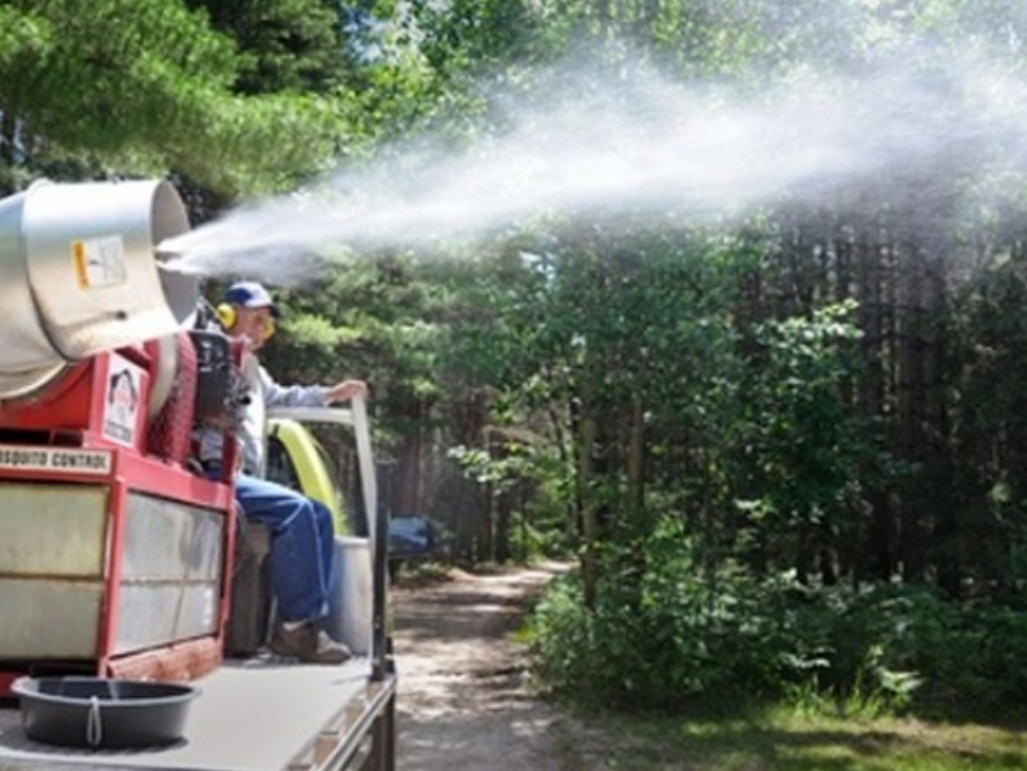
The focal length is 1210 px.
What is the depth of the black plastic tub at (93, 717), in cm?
214.1
